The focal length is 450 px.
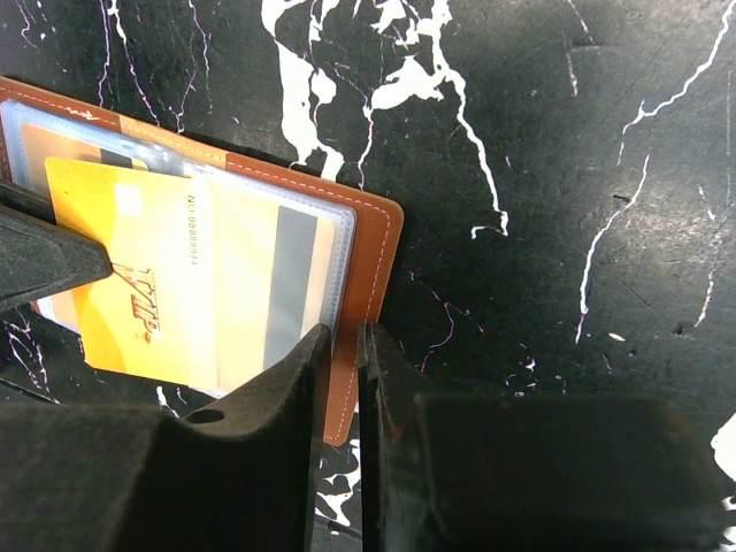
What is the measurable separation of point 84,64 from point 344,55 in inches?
3.60

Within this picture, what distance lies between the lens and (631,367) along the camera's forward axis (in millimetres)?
129

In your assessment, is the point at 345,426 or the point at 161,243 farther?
the point at 345,426

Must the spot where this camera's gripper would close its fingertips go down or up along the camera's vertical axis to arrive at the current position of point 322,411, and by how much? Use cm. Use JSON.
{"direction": "down", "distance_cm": 2.1}

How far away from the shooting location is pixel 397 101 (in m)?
0.119

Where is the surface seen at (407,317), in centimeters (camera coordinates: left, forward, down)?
(-1.3, 14.7, 1.2)

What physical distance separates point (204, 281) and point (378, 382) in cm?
8.7

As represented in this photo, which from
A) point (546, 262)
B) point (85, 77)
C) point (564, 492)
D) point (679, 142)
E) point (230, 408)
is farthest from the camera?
point (85, 77)

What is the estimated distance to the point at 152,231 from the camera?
0.152 metres

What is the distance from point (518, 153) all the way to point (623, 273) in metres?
0.042

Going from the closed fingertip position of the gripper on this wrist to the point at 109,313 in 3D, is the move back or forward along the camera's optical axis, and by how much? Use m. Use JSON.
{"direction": "forward", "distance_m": 0.023}

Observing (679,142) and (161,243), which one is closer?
(679,142)

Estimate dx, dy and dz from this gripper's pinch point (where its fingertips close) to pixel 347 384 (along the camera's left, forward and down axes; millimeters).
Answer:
(0, 15, 21)

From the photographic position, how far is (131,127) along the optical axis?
0.148 metres

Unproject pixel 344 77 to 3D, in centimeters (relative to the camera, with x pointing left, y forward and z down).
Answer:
(0.7, 12.0, -5.4)

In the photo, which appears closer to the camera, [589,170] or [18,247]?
[589,170]

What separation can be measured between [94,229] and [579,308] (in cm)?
15.9

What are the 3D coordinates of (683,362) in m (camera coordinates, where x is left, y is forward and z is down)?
(-0.087, 0.123, 0.023)

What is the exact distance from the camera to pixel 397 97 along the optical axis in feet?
0.387

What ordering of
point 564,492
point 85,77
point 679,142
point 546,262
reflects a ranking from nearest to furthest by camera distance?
point 564,492
point 679,142
point 546,262
point 85,77

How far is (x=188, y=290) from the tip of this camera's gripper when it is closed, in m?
0.058

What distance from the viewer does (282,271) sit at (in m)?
0.146

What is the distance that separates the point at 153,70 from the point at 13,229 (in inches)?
2.54

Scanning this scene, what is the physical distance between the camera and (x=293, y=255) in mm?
142

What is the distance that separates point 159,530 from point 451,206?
0.107m

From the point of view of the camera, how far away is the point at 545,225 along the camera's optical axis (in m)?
0.120

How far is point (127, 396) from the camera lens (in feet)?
0.729
